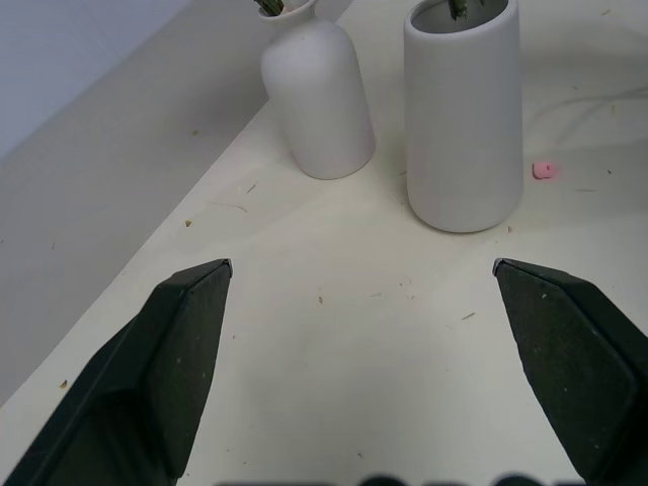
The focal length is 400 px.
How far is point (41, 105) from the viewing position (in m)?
0.56

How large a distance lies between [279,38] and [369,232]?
0.504 feet

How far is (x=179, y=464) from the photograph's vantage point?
0.07m

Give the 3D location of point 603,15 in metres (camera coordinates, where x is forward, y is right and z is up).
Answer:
(0.400, 0.284, 0.234)

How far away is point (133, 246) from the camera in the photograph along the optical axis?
38.4 centimetres

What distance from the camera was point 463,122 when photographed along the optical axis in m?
0.21

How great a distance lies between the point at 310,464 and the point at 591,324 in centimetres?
19.7

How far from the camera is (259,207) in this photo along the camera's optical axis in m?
0.37

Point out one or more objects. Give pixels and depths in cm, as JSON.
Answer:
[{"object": "rounded bottle vase", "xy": [317, 97], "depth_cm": 29.0}]

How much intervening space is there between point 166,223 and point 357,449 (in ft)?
0.92

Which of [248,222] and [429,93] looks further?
[248,222]

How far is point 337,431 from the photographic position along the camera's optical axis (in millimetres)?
228

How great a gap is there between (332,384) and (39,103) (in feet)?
1.92

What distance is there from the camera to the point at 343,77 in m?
0.29

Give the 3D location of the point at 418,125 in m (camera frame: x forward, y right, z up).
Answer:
(0.226, 0.053, 0.068)

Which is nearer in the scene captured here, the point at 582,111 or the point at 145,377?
the point at 145,377

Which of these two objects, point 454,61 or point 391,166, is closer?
point 454,61

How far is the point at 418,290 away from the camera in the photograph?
273 millimetres
